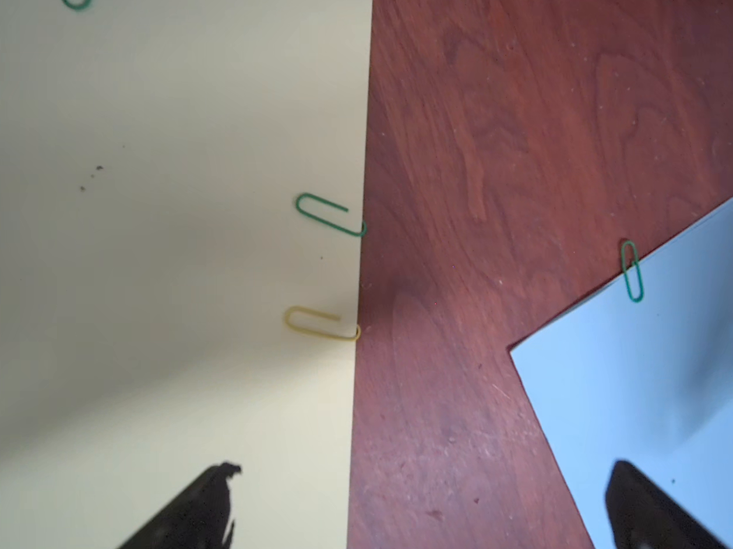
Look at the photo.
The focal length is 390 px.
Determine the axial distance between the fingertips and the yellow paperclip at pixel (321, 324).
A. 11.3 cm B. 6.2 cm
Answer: B
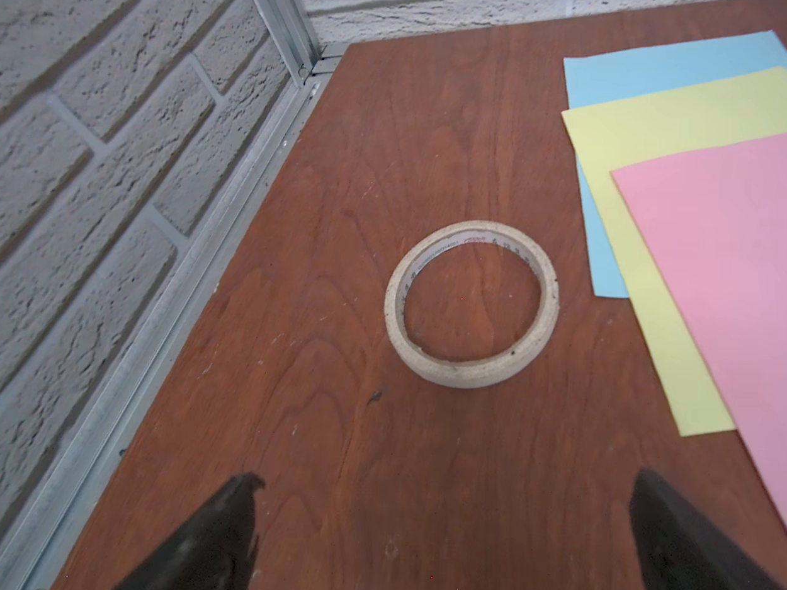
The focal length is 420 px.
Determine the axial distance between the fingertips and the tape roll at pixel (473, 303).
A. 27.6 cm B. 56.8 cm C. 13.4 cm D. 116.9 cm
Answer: C
